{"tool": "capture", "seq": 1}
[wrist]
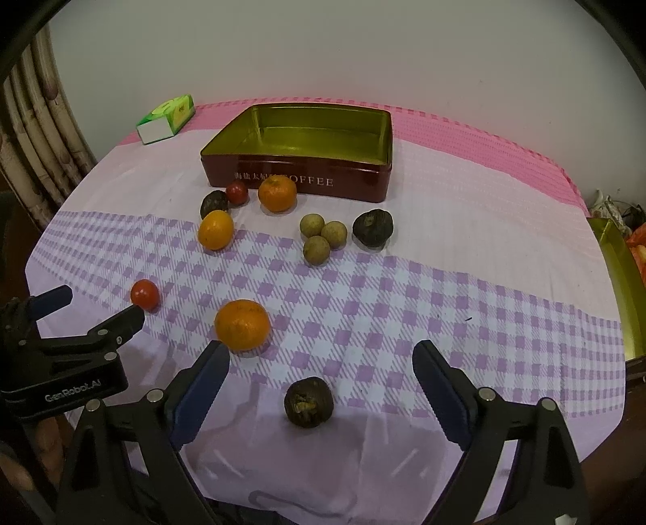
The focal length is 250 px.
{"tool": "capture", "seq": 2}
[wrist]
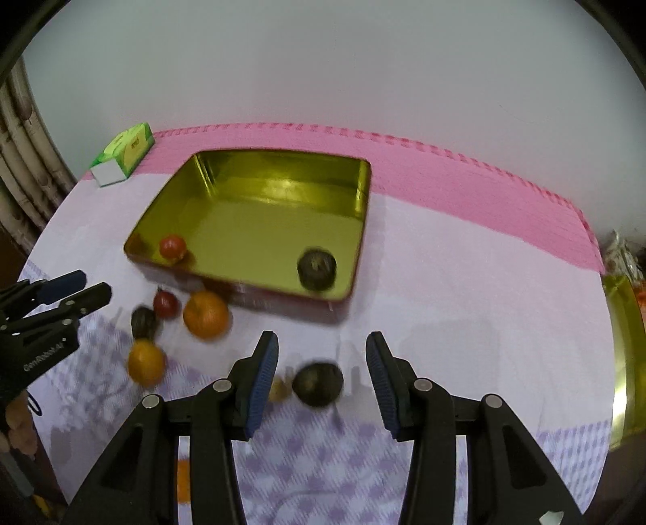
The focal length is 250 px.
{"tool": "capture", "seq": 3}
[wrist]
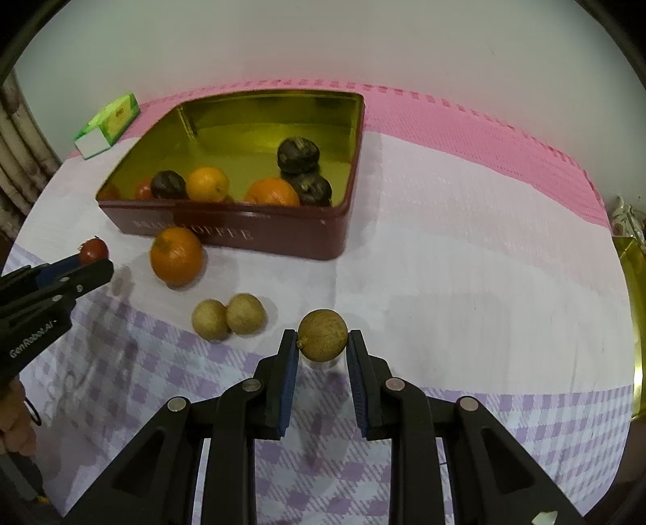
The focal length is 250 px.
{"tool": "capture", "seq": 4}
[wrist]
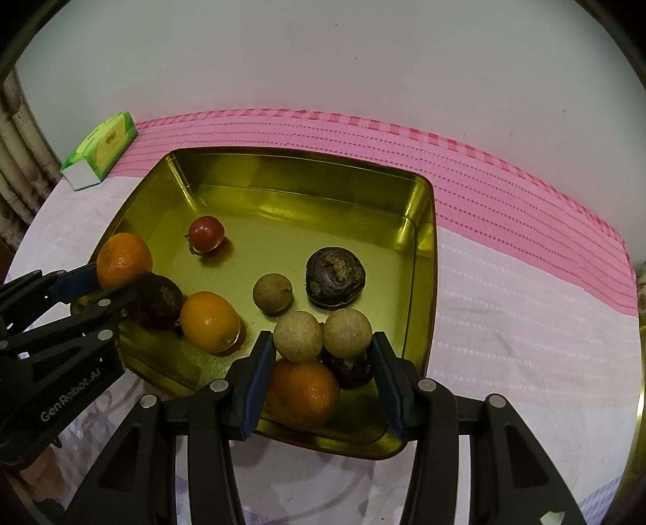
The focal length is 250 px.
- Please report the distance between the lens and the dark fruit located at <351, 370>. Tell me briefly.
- 12.3 cm, roughly.
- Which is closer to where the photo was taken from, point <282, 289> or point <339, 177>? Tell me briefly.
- Pretty sure it's point <282, 289>.
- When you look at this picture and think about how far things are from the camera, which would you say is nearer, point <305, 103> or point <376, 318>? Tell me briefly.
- Point <376, 318> is closer to the camera.
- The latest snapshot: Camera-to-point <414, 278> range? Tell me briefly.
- Somewhere near 16.8 cm.
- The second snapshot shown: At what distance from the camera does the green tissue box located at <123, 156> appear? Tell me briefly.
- About 31.9 cm.
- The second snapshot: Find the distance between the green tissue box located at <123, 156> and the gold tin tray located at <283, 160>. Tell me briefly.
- I'd say 34.1 cm.
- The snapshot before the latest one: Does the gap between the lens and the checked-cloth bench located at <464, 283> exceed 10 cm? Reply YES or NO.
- YES.
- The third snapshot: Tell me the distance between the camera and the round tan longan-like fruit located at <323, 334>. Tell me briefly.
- Depth: 11.2 cm.
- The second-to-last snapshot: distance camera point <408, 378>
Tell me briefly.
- That's 13.9 cm.
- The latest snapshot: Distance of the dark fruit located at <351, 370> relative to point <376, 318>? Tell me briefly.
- It comes to 4.8 cm.
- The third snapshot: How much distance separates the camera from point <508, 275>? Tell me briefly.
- Approximately 16.7 cm.
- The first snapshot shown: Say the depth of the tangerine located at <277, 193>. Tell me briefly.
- I'd say 24.1 cm.
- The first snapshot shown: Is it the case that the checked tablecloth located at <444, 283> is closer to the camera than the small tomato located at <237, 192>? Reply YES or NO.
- YES.
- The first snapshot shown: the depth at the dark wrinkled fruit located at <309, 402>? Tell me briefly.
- It's about 14.1 cm away.
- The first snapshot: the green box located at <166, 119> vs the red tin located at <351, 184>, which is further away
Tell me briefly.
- The more distant is the green box.
